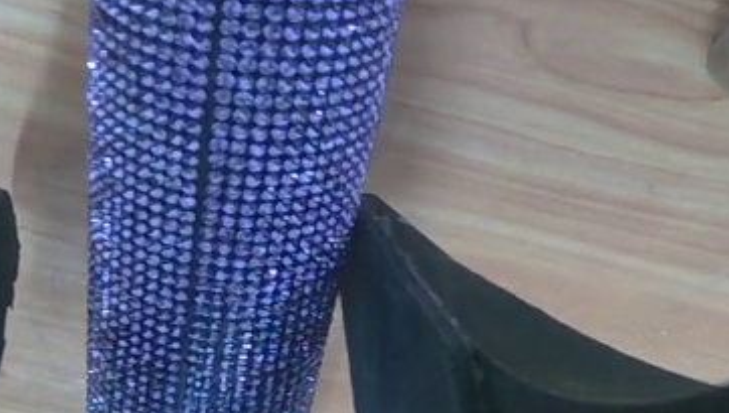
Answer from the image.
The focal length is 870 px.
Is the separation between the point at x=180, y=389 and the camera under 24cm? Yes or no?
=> yes
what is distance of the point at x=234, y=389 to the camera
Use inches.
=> 5.2
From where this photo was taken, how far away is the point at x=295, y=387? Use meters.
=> 0.139
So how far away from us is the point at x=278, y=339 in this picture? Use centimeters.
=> 13.0
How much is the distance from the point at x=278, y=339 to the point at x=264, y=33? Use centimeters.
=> 4.9
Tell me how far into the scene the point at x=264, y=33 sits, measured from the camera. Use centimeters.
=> 10.0
